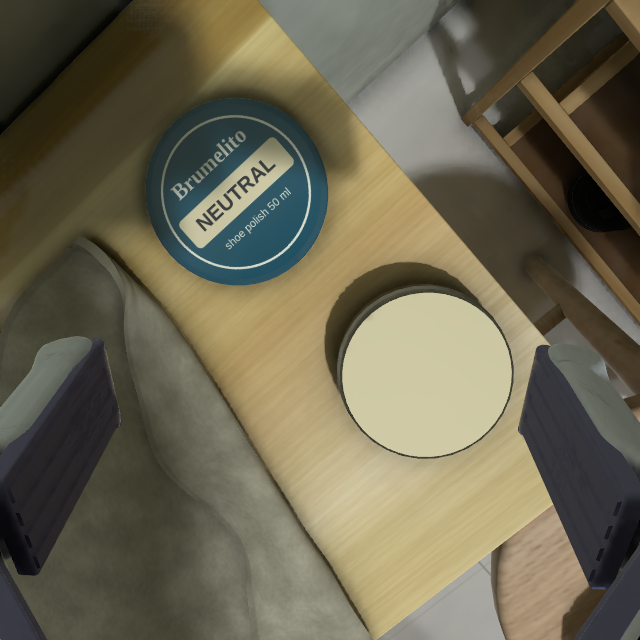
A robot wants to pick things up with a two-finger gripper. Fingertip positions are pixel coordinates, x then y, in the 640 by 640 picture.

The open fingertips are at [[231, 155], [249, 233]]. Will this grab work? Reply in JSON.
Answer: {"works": false, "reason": "too_narrow"}

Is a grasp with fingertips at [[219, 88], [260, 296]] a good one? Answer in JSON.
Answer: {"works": true}

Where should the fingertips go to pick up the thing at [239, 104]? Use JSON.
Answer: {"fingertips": [[199, 289], [280, 95]]}

